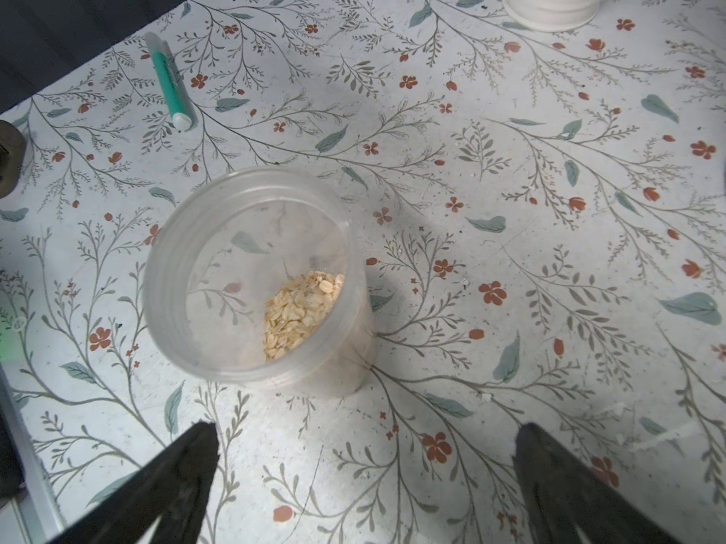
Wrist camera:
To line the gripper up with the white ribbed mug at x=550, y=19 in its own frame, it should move 167 mm right and 154 mm up.
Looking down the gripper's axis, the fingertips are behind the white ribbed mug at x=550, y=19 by 290 mm.
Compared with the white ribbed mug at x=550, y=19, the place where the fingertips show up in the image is lower.
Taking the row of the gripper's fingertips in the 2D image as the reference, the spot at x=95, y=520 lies below it.
